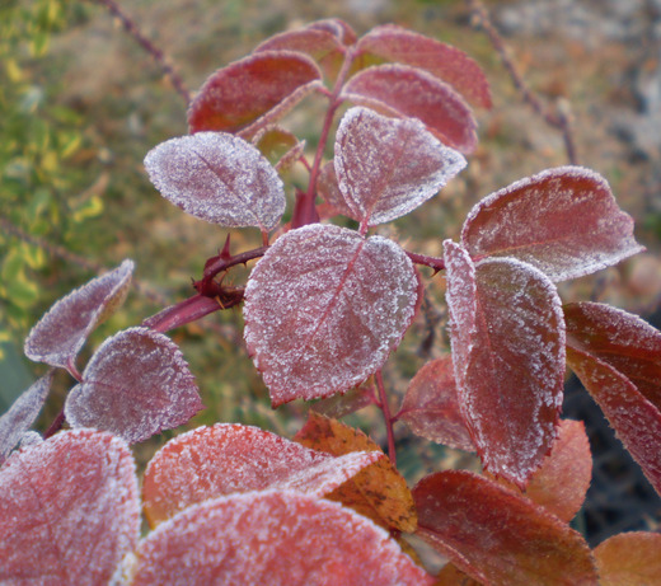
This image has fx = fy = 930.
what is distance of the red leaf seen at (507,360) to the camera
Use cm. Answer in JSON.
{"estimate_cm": 14.2}
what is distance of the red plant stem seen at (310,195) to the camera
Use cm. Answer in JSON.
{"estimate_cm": 17.8}
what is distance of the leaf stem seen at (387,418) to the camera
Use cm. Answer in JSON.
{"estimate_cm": 17.6}
